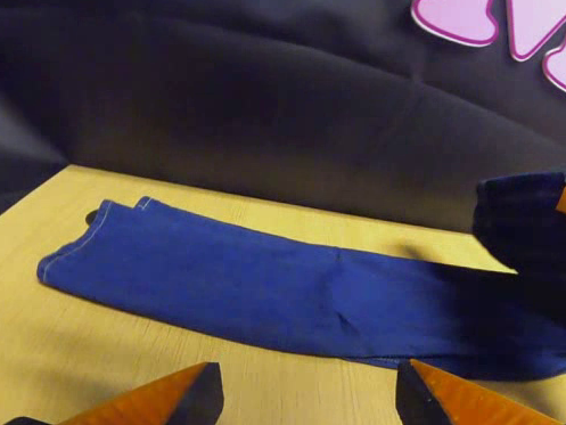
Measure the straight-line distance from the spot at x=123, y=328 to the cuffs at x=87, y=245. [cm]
12.8 cm
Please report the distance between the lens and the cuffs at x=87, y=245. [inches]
14.8 in
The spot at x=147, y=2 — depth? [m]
0.335 m
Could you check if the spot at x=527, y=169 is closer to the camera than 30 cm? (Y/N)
N
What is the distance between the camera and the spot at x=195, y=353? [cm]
30.6 cm
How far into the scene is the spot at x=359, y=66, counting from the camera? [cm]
40.2 cm
